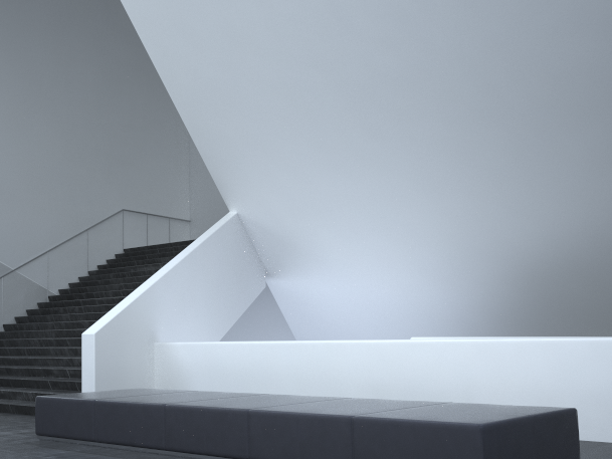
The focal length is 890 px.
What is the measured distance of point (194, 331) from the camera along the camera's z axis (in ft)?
53.1

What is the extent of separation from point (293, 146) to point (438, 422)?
9.21 m

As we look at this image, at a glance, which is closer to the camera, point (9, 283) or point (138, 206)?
point (9, 283)

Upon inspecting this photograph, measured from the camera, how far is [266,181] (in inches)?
658

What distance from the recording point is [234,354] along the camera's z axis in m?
13.3

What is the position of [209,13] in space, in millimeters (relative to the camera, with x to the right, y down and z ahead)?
(-1475, -3298, 13558)

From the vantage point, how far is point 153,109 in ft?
85.9

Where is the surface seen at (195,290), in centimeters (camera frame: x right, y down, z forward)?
(-204, 113, 1633)

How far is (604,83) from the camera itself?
10.3m

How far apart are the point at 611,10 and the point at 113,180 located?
55.9 ft

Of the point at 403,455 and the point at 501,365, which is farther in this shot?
the point at 501,365

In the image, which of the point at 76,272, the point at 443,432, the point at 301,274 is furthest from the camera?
the point at 76,272

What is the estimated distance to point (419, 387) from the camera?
36.4ft

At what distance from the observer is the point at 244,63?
46.2 ft

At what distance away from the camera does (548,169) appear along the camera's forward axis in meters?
11.9

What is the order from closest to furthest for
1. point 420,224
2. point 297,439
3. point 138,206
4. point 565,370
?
point 297,439 < point 565,370 < point 420,224 < point 138,206

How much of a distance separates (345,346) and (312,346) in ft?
1.95

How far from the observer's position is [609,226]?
12137mm

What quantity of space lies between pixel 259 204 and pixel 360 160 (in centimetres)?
380

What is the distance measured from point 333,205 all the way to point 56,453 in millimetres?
7839

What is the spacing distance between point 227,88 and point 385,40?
396 centimetres

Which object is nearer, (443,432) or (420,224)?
(443,432)

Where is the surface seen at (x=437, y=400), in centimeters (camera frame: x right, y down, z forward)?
(159, 207, 1090)
